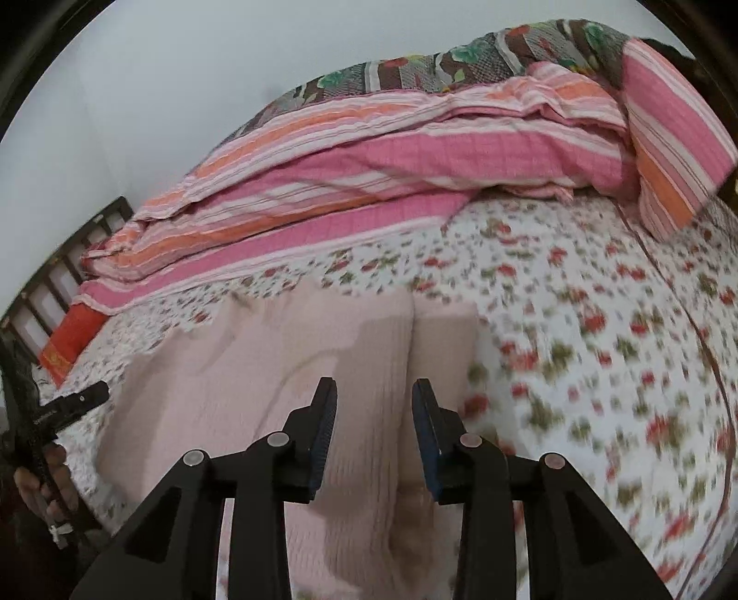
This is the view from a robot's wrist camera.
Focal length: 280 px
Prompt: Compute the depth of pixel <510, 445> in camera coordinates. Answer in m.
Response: About 0.138 metres

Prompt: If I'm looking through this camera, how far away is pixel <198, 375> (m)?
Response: About 0.252 metres

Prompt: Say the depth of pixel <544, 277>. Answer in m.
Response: About 0.243 metres

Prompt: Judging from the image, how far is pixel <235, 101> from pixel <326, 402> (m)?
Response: About 0.845 metres

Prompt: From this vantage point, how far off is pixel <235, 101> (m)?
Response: About 0.548 metres

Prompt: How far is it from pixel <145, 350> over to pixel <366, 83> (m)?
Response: About 0.630 metres

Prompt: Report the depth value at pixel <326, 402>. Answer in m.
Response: About 0.101 metres

